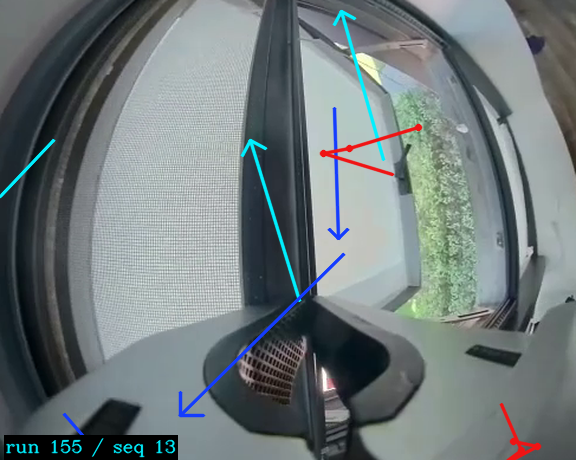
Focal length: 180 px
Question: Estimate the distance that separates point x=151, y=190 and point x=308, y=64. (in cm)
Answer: 47.7 centimeters

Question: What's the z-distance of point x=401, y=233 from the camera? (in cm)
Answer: 53.0 centimeters

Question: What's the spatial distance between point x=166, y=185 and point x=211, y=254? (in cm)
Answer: 10.8 centimeters

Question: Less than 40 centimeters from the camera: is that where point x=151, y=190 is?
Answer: yes

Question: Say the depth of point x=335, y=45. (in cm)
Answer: 37.6 centimeters

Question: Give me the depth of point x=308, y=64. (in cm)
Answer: 35.6 centimeters

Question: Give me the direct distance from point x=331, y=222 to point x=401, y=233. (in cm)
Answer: 34.0 centimeters

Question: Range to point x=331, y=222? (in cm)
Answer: 35.5 centimeters

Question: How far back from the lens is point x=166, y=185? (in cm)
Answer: 20.8 centimeters

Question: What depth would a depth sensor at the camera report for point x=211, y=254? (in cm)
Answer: 23.1 centimeters

